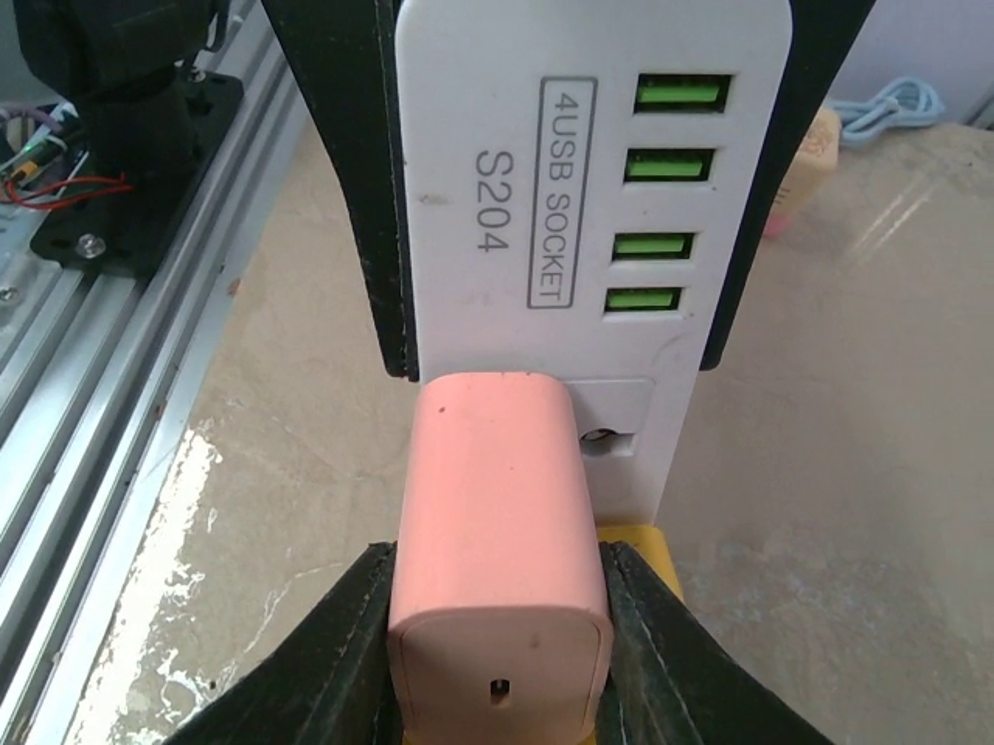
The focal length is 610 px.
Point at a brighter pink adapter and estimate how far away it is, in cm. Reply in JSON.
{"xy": [502, 635], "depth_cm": 6.9}
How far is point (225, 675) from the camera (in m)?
0.26
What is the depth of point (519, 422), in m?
0.09
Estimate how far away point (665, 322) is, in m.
0.10
